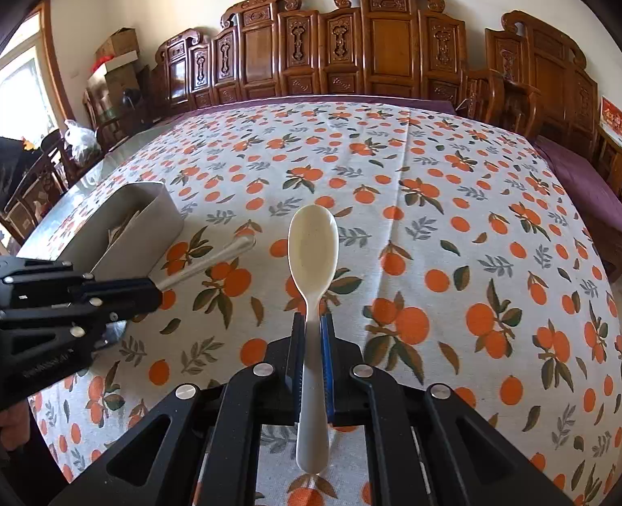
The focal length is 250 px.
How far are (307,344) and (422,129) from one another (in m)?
0.419

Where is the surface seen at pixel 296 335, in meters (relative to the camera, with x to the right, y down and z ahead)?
(-0.006, 0.034, 0.099)

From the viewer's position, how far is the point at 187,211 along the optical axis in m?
0.278

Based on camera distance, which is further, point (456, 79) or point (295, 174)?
point (456, 79)

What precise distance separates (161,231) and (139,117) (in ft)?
6.164

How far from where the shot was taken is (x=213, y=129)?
503mm

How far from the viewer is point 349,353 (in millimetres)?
92

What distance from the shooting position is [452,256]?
0.606ft

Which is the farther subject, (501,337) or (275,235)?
(275,235)

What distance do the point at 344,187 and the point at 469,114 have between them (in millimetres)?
785

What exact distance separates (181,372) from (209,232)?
0.145m

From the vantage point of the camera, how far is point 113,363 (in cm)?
14.9

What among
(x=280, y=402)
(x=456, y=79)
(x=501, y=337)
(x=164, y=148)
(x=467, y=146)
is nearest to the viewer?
(x=280, y=402)

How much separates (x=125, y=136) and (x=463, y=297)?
2.050m

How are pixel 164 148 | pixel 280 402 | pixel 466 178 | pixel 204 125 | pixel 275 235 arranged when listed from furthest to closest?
pixel 204 125 > pixel 164 148 > pixel 466 178 > pixel 275 235 > pixel 280 402

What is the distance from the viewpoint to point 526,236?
18.7cm

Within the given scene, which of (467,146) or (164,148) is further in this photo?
(164,148)

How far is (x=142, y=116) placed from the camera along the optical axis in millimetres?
1365

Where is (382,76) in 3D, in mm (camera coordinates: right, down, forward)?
(327, -812, 904)

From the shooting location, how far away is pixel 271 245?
0.217 metres

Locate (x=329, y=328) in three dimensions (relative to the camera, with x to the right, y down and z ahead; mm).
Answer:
(8, 33, 106)

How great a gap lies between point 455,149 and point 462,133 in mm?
96

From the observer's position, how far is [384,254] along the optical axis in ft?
0.643
